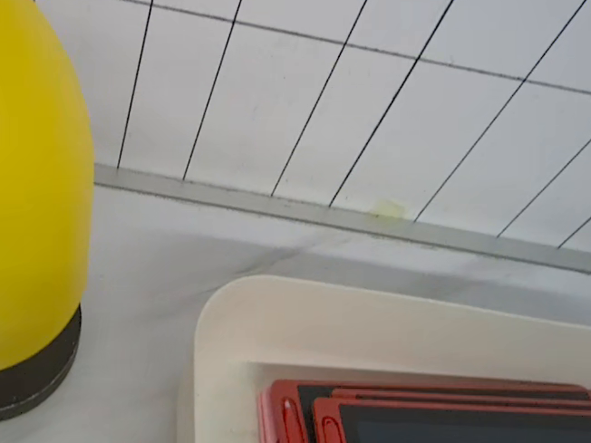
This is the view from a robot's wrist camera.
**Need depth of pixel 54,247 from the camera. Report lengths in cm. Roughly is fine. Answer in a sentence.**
In this image, the depth of pixel 54,247 is roughly 16 cm.

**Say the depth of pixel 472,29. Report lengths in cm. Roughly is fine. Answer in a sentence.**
The z-distance from the camera to pixel 472,29 is 45 cm.

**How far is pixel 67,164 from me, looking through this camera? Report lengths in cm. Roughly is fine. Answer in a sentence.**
Pixel 67,164 sits 15 cm from the camera.

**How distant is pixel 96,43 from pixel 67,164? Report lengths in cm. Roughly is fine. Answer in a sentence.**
The real-world distance between pixel 67,164 and pixel 96,43 is approximately 28 cm.

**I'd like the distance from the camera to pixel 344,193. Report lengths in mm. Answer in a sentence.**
The camera is separated from pixel 344,193 by 546 mm.

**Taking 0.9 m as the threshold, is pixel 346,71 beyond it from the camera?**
Nope

